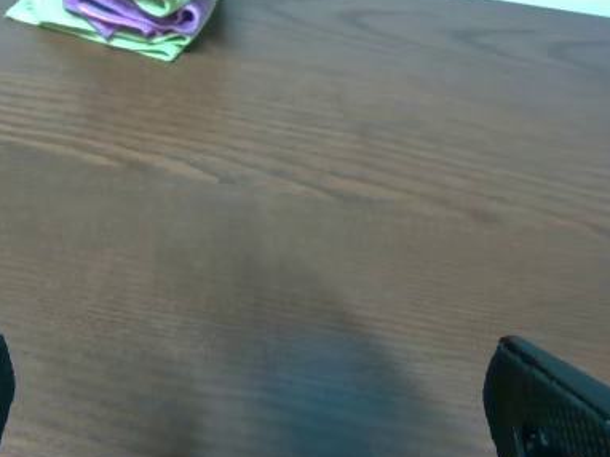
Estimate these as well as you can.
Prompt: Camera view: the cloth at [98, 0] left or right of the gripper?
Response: left

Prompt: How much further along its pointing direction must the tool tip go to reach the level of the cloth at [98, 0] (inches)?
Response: 13.0

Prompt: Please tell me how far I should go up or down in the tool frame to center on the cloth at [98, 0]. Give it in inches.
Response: up: 0.8

